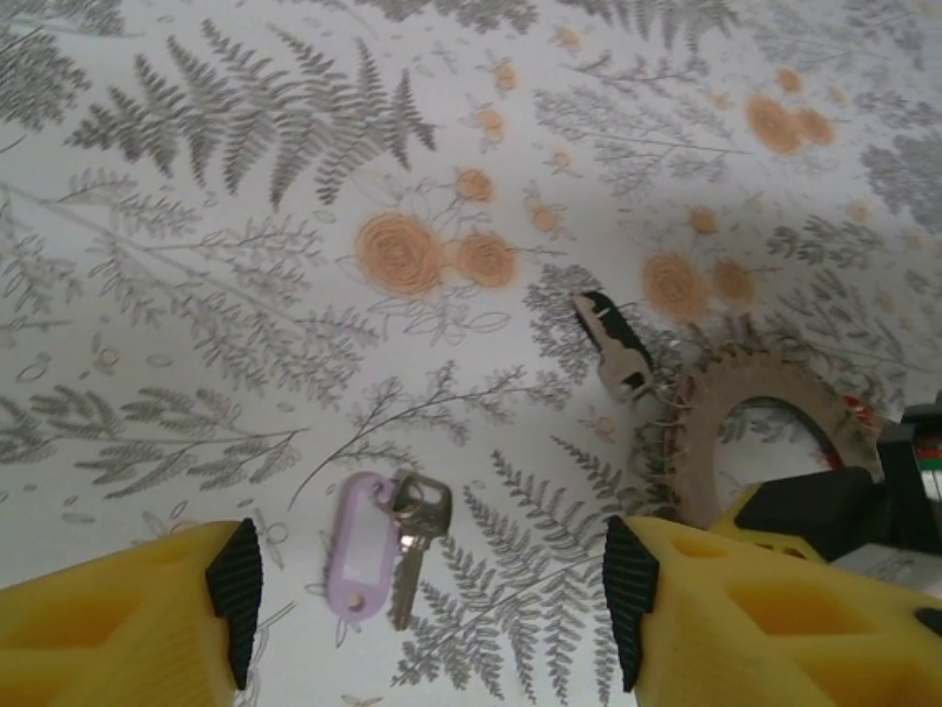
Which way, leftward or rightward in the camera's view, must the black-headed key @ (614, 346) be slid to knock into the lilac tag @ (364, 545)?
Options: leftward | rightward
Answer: leftward
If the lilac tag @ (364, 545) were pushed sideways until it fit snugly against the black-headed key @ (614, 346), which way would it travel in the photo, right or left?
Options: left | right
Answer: right
